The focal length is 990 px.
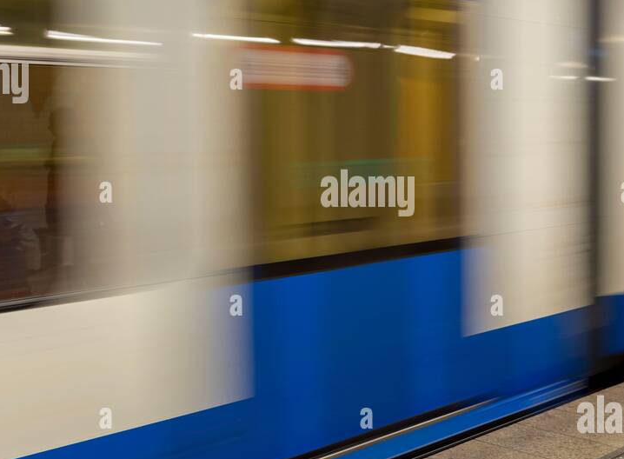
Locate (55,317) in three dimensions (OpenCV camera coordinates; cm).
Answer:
(-74, 26, 294)

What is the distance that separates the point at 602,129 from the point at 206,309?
2781 mm

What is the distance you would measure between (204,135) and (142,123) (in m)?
0.24

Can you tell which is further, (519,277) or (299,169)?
(519,277)

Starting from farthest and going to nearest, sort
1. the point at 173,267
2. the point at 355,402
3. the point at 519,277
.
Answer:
the point at 519,277
the point at 355,402
the point at 173,267

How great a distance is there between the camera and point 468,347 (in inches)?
172

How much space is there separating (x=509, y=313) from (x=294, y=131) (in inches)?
62.9

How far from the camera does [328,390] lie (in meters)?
3.77

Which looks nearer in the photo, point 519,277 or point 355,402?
point 355,402

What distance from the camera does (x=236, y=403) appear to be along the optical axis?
3441mm

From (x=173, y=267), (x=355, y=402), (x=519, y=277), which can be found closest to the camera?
(x=173, y=267)

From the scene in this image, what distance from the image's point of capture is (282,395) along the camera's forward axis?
3593 mm

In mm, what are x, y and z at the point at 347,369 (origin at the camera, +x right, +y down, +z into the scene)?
(137, 542, 3836)

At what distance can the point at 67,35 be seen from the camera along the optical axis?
2953 mm

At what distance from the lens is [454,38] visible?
421 cm

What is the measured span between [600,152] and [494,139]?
3.40ft

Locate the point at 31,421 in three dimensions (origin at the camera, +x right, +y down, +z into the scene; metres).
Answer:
(-0.80, 0.55, 2.89)

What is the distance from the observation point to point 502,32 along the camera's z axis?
175 inches

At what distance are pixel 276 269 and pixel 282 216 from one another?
19 centimetres

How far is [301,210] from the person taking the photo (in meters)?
3.60

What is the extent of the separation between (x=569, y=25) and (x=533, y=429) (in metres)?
2.00

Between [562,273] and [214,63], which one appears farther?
[562,273]

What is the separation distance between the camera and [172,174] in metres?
3.22
